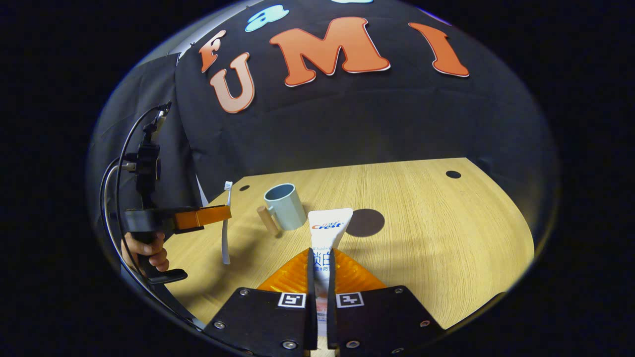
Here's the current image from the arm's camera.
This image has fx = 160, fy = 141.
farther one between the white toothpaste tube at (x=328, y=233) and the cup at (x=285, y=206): The cup
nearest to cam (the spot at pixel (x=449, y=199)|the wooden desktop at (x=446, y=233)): The wooden desktop at (x=446, y=233)
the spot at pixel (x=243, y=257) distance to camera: 0.29 m
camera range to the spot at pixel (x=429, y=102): 0.35 m
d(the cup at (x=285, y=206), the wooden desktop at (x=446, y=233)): 0.35 m
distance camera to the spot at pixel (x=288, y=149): 0.68 m
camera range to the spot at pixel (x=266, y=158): 0.75 m
